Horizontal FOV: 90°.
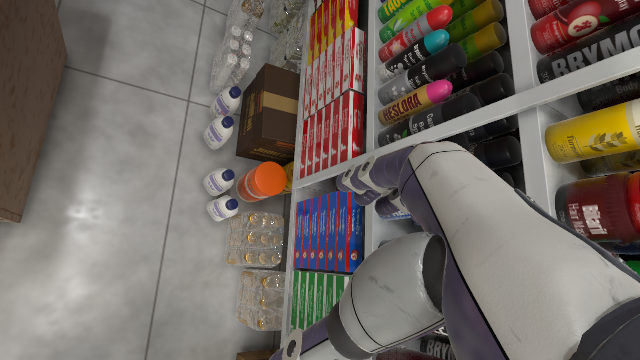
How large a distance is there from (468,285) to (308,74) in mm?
938

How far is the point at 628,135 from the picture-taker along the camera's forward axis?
311 mm

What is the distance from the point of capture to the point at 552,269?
6.7 centimetres

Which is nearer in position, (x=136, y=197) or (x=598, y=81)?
(x=598, y=81)

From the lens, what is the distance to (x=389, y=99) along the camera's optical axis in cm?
63.5

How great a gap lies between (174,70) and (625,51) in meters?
1.168

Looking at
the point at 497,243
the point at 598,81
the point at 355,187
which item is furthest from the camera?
the point at 598,81

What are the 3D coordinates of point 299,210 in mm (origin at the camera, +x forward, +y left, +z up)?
(852, 54, -80)

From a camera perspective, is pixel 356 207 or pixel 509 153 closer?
pixel 509 153

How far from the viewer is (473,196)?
0.096 meters

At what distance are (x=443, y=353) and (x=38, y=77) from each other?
3.390ft

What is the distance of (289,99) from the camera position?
3.434ft

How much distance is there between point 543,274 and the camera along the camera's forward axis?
0.067 metres

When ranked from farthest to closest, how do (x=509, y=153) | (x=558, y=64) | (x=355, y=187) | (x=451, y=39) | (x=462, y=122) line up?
(x=451, y=39), (x=509, y=153), (x=462, y=122), (x=558, y=64), (x=355, y=187)

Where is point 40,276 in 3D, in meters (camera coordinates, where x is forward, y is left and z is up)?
(0.841, 0.727, -0.251)

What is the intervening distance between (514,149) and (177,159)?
0.961 m

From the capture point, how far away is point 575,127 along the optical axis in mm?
346

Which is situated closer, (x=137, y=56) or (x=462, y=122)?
(x=462, y=122)

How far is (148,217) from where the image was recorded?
99.7 cm

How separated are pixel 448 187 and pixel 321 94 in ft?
2.592

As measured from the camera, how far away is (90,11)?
1.017m

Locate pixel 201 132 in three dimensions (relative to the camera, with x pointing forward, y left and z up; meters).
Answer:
(1.132, 0.415, 0.166)

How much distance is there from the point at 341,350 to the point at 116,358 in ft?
3.460
